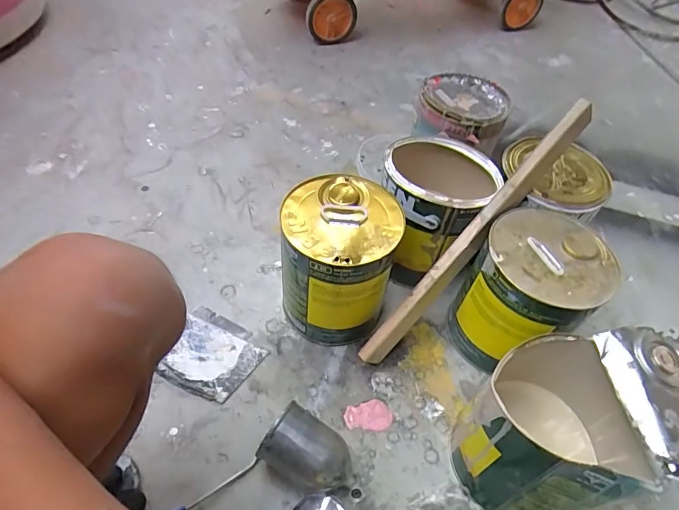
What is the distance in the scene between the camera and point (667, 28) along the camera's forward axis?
156.5cm

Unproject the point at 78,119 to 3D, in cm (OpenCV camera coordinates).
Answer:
(-61.4, -32.0, 102.7)

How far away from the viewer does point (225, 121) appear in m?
1.047

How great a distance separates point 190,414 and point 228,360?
0.090 m

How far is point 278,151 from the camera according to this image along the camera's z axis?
3.192 feet

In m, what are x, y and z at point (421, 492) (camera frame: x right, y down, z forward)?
(0.104, 0.303, 0.559)

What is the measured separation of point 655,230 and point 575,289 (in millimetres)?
525

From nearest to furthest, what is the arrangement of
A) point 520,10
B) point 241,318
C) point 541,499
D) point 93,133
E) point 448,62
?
1. point 541,499
2. point 241,318
3. point 93,133
4. point 448,62
5. point 520,10

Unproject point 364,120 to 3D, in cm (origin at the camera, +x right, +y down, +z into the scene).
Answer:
(6.1, -33.0, 107.3)

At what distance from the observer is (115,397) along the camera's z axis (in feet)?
0.955

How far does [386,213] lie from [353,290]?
11.3 centimetres

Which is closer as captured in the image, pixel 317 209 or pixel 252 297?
pixel 317 209

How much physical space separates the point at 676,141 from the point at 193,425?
1.311 metres

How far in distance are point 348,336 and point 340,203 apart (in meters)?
0.210

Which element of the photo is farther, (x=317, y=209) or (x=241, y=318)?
(x=241, y=318)

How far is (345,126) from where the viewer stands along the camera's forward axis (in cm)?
105.3

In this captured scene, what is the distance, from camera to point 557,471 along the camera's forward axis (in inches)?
17.01

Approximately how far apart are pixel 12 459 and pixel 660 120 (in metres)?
1.503

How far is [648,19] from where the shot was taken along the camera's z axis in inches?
62.82

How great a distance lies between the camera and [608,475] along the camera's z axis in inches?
16.21

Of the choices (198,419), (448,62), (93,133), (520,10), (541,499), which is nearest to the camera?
(541,499)

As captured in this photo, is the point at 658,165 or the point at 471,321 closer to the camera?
the point at 471,321

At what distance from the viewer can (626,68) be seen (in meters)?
1.335
